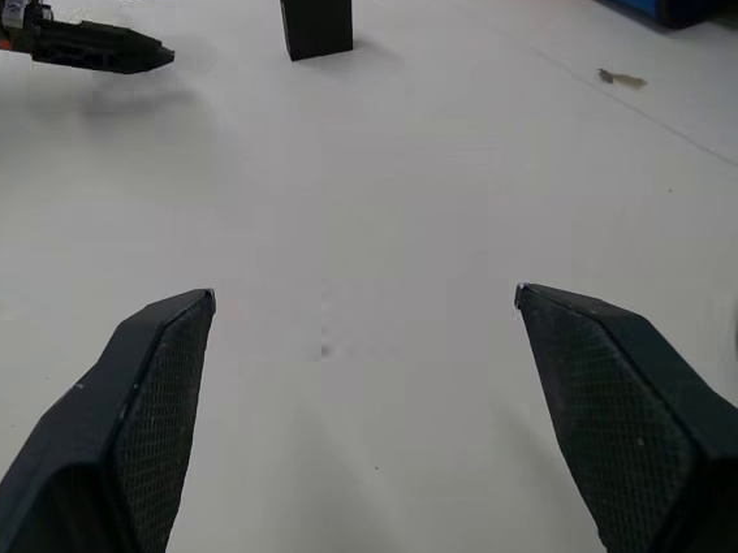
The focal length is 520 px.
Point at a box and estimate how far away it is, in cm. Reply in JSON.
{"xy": [315, 8], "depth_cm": 31.9}
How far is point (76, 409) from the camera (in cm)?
6.2
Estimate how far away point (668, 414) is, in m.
0.060
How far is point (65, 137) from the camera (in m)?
0.306
